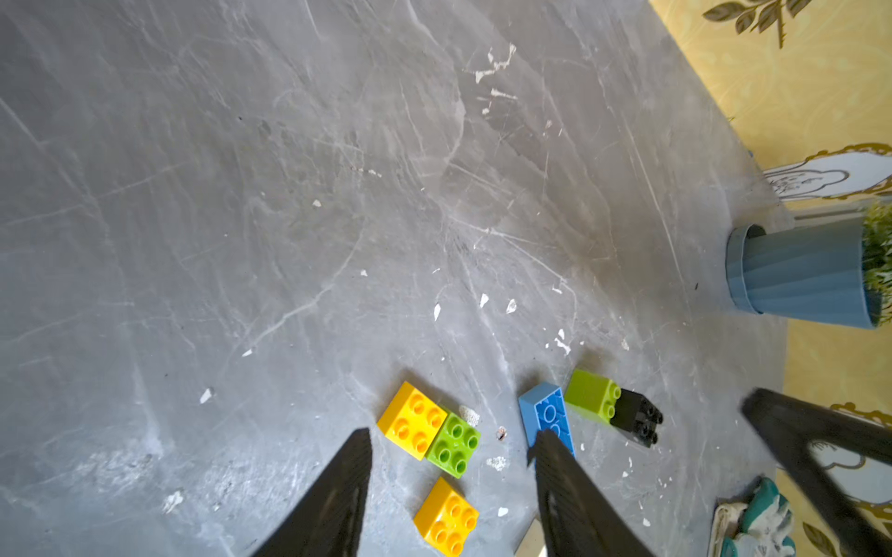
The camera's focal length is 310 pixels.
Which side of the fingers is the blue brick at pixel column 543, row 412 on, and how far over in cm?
It comes to 7.8 cm to the right.
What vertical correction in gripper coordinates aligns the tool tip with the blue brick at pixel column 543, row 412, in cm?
The gripper's vertical error to the blue brick at pixel column 543, row 412, expressed in its own frame, is 12.2 cm down.
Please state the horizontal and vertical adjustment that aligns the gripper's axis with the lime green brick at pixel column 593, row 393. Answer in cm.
It's 12.8 cm to the right and 12.6 cm down.
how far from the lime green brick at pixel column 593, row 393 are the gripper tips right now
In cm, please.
It's 22.5 cm.
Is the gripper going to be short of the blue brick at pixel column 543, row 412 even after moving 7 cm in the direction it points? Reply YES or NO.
YES
